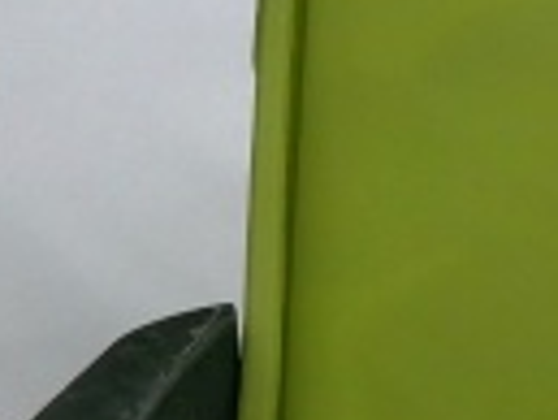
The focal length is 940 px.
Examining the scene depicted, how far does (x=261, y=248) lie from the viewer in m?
0.096

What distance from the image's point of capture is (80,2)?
0.441m

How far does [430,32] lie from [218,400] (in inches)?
2.13

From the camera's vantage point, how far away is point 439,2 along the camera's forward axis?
11.9 cm

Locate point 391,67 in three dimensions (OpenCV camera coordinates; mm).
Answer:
(14, -17, 113)

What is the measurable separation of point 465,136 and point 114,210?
205 millimetres

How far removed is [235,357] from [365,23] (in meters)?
0.048

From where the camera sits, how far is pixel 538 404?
89 millimetres

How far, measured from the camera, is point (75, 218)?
296 mm

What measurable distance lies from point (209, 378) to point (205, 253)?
0.195m

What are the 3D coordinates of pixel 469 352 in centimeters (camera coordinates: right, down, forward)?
(1.9, 1.4, 9.3)

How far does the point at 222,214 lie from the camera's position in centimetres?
29.7

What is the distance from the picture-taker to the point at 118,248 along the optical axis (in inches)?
11.08

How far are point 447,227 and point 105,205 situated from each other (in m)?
0.212

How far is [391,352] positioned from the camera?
0.094 m

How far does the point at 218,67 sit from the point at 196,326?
30.5 centimetres

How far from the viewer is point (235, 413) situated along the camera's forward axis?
0.090 meters

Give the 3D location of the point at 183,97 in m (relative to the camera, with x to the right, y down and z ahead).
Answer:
(-0.032, -0.040, 0.363)
